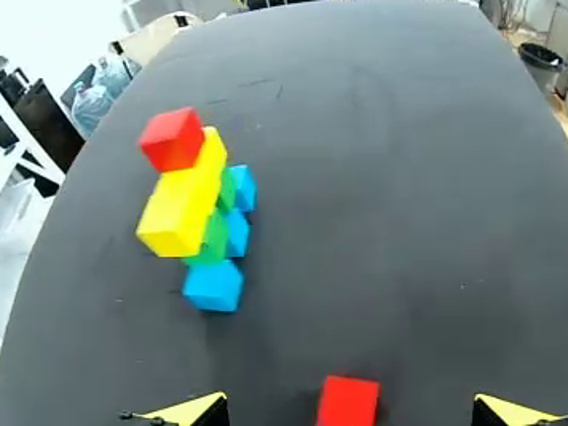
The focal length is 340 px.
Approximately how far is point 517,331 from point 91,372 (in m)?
0.353

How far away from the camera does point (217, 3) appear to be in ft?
8.953

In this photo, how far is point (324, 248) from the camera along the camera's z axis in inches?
10.21

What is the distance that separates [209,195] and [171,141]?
1.91 inches

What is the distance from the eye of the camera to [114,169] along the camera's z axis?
41.5 centimetres

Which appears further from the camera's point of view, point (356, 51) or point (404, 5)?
point (404, 5)

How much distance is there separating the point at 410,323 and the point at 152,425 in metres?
0.185

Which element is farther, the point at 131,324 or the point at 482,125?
the point at 482,125

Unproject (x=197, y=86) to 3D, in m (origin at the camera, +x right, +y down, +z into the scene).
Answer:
(-0.140, -0.198, 0.489)

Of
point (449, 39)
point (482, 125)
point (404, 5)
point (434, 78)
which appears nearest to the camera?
point (482, 125)

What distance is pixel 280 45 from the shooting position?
0.517 meters

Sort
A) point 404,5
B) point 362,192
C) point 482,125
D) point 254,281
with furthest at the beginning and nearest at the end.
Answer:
point 404,5 → point 482,125 → point 362,192 → point 254,281

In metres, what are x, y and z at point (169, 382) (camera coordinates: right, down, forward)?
(-0.093, 0.122, 0.223)

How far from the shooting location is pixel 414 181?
11.00 inches

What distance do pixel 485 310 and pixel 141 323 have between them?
27.5 cm

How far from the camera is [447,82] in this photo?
1.203ft

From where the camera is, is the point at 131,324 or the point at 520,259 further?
the point at 131,324

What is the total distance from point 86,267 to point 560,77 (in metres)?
2.168

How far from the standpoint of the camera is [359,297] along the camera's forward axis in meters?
0.227

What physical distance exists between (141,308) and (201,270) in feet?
0.277

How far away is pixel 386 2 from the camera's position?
0.586 meters

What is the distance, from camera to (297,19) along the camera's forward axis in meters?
0.586

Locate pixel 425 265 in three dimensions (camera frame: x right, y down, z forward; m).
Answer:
(0.103, 0.037, 0.229)
